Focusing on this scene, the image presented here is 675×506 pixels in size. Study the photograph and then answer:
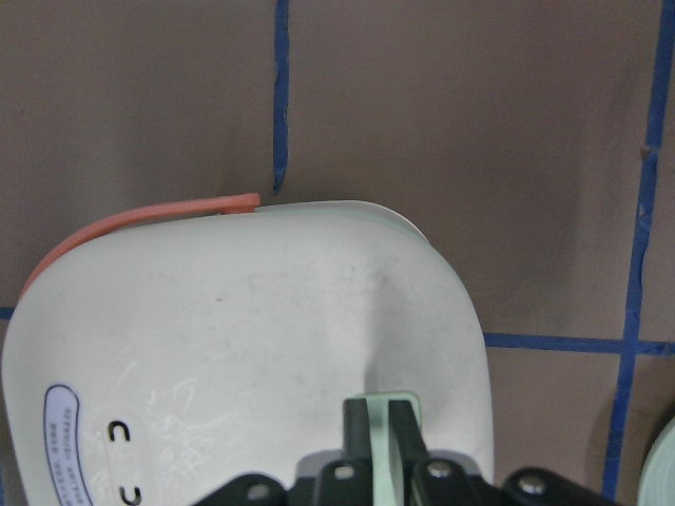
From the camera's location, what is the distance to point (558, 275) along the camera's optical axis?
33.2 cm

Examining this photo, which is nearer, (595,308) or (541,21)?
(541,21)

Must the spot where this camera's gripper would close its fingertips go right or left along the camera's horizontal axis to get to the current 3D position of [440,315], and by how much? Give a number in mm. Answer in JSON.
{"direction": "right", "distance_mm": 21}

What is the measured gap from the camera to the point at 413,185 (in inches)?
13.08

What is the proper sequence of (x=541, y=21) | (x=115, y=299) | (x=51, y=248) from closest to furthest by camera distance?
(x=115, y=299), (x=541, y=21), (x=51, y=248)

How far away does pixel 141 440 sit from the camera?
17.0 cm

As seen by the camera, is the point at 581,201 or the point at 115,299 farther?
the point at 581,201

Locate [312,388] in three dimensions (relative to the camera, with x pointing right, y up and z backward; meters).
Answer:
(-0.010, -0.046, -0.162)

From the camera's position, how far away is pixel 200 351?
0.16m

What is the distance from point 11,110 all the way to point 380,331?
34.5 cm

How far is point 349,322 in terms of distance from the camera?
0.16m

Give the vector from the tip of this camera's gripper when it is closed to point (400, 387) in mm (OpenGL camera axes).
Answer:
(8, 15, -1)

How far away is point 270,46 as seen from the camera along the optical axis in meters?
0.33

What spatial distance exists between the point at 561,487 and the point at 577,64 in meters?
0.28

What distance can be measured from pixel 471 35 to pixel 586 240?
0.15m

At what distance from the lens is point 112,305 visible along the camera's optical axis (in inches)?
6.58

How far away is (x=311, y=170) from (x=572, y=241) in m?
0.18

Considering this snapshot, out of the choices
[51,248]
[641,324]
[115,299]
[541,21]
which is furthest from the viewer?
[51,248]

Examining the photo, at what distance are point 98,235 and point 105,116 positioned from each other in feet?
0.58

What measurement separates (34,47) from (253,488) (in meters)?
0.37

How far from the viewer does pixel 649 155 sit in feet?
1.03

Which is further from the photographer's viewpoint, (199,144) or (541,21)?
(199,144)

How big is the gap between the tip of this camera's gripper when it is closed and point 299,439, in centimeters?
2.7

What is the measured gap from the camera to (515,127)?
31.9cm

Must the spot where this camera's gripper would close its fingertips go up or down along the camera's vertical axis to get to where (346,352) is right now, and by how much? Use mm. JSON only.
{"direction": "up", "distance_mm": 26}

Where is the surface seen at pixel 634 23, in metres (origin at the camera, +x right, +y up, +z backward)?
(0.181, 0.141, -0.302)

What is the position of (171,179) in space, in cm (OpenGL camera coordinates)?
(-12.4, 5.0, -34.9)
